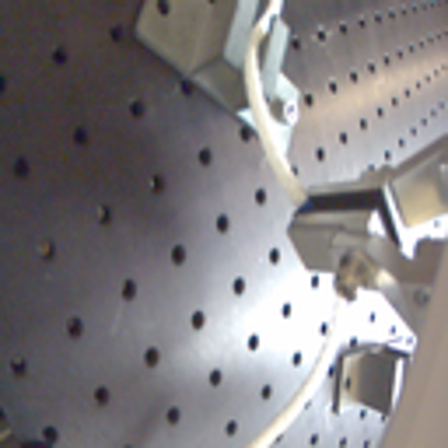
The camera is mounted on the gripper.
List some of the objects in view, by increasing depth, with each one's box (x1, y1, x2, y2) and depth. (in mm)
1. metal bracket: [136, 0, 301, 154], 147 mm
2. metal bracket: [336, 346, 410, 416], 227 mm

